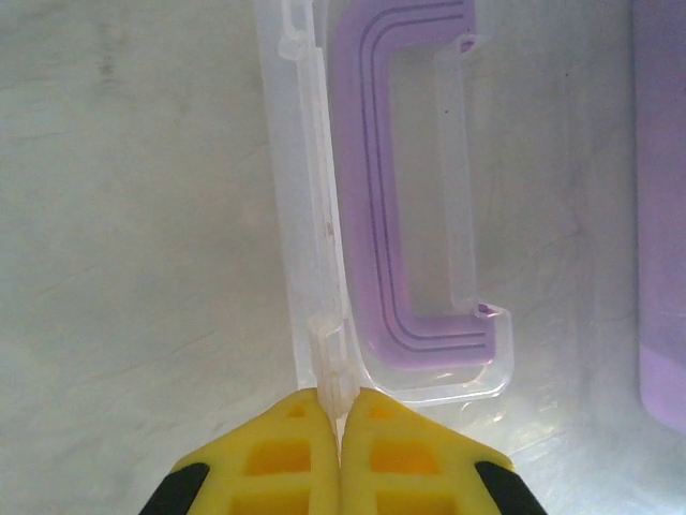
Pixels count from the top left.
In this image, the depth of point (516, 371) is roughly 18.2 cm.
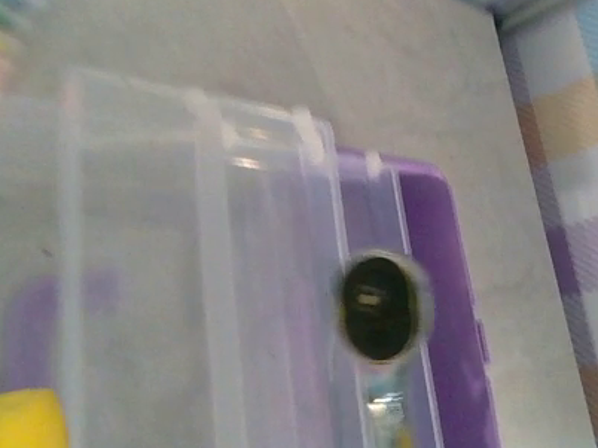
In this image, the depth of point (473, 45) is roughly 67.5 cm.
